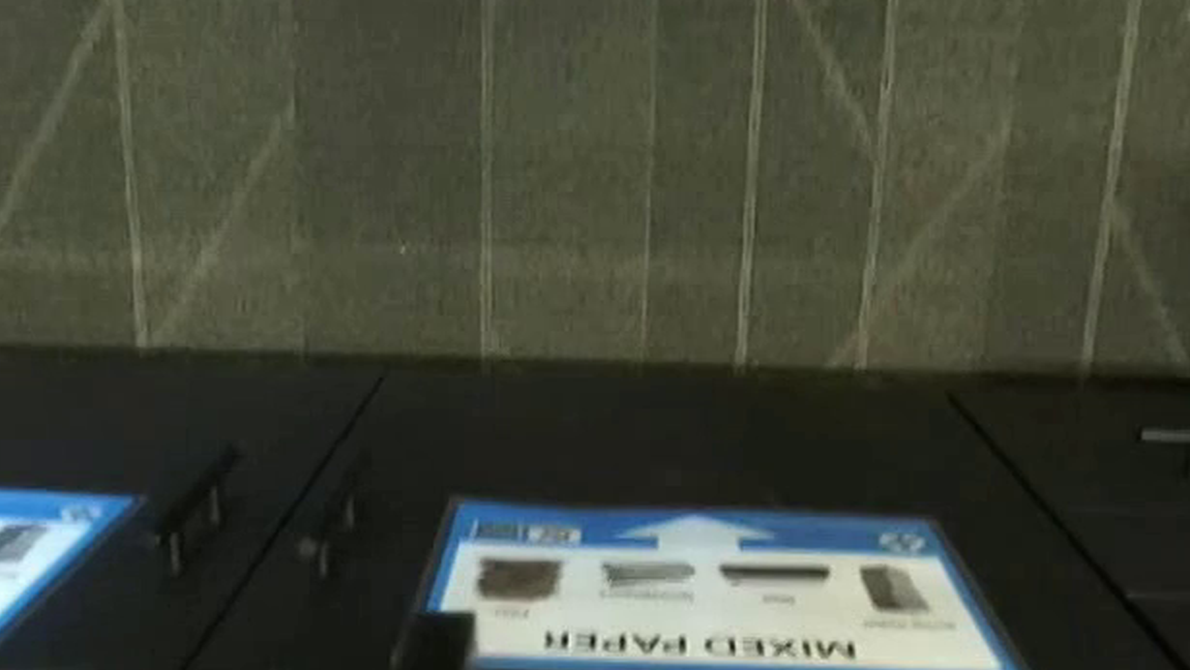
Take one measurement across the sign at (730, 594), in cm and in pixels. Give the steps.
Real span ≈ 28.2 cm
Endpoints: (433, 584), (980, 604)
Apparent span = √((980 − 433)² + (604 − 584)²) = 547 px
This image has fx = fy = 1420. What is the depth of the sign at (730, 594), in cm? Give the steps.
Depth = focal length × real span / apparent span = 1420 × 28.2 / 547 = 73.2 cm
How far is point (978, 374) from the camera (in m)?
1.25
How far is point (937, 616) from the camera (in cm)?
71.2
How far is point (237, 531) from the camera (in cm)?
80.6
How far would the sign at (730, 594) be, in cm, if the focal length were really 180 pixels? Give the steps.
Depth = focal length × real span / apparent span = 180 × 28.2 / 547 = 9.3 cm
